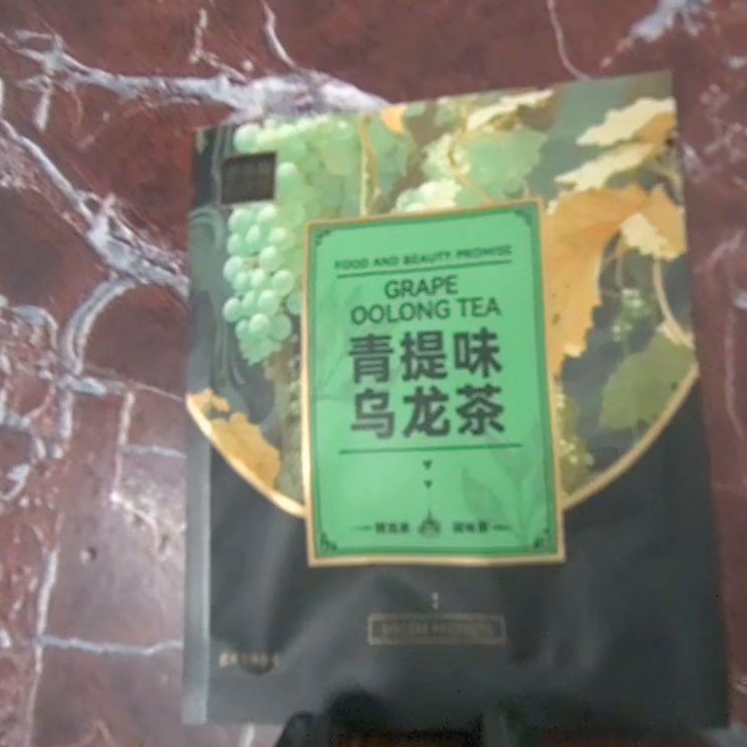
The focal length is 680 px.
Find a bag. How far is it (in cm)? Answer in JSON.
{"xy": [455, 518], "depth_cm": 10.0}
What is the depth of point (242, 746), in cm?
10.5
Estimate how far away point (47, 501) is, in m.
0.12
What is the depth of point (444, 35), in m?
0.12
